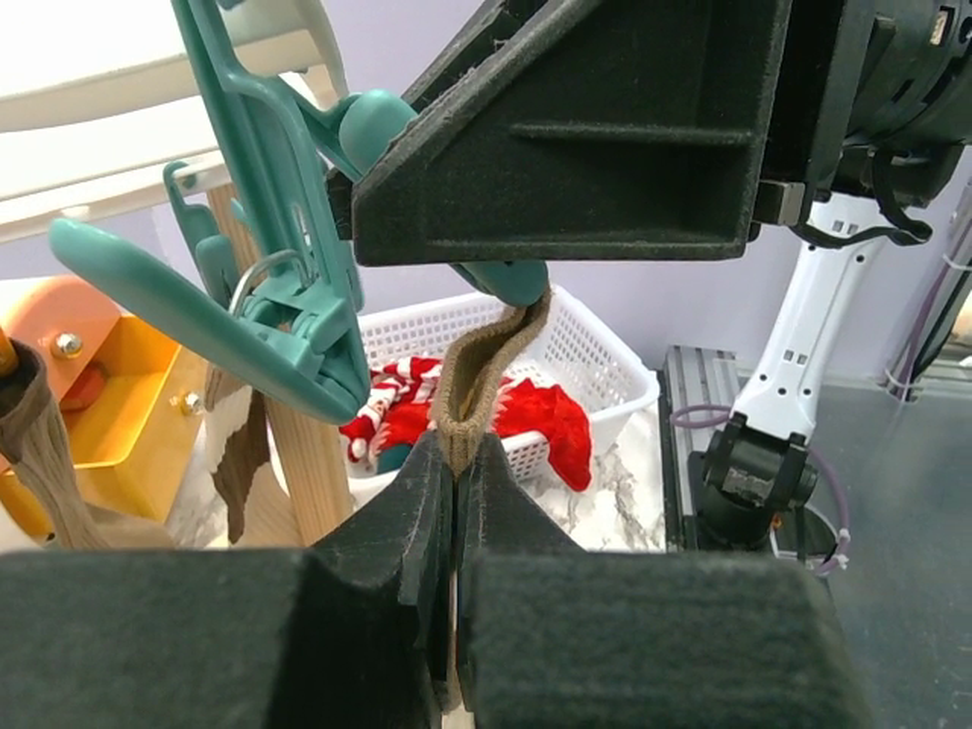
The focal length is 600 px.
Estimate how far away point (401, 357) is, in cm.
75.4
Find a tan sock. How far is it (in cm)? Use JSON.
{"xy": [477, 360], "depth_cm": 12.9}
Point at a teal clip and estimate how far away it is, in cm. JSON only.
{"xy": [190, 216], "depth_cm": 16.5}
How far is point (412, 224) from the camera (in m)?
0.110
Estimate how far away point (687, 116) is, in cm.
12.2
